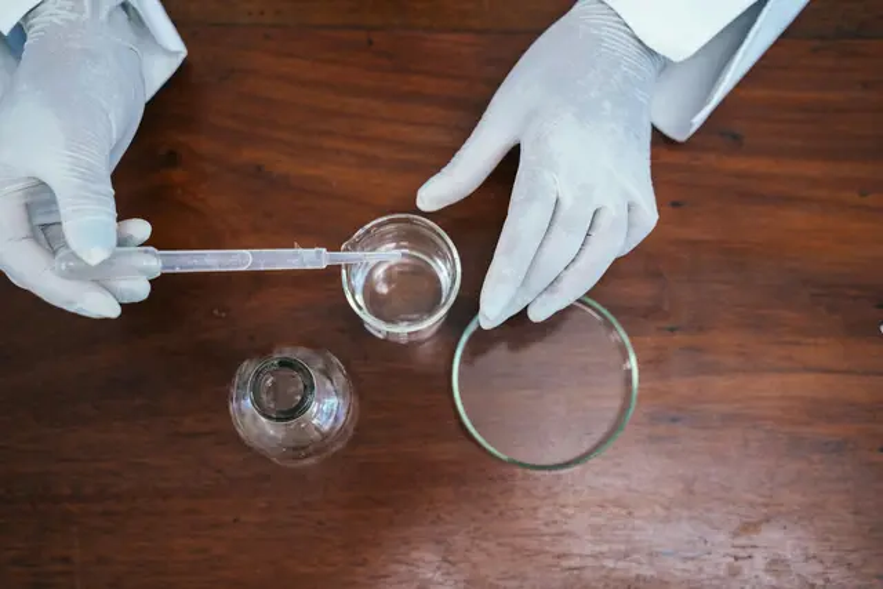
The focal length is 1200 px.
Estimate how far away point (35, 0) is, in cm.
53.5
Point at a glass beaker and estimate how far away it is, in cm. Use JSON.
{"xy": [403, 279], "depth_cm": 56.3}
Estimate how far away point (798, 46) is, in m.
0.58
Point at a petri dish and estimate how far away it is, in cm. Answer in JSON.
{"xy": [547, 386], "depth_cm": 55.2}
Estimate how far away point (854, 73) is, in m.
0.58
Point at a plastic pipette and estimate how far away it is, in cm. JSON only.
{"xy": [207, 261], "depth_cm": 53.3}
